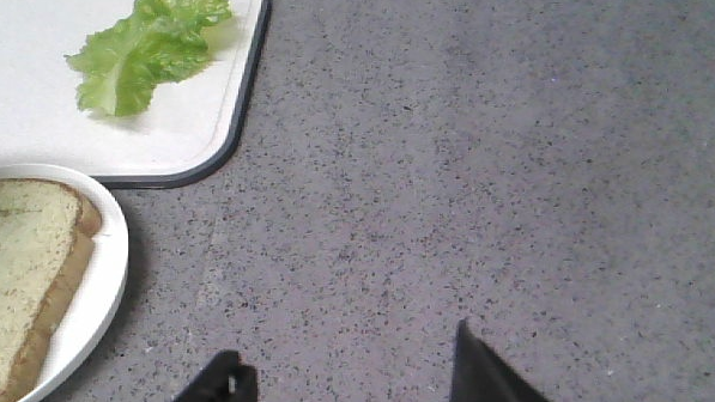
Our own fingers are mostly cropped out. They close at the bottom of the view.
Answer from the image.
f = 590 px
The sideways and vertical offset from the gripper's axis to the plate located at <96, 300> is 5.5 in left and 3.3 in down.
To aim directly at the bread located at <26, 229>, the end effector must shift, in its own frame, down.
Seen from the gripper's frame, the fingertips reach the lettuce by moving 5.8 in left, 1.6 in up and 14.9 in forward.
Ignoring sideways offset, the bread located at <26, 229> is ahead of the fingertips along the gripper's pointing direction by 9.0 in.
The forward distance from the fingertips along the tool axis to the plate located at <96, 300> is 7.8 in.
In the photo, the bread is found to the left of the gripper.
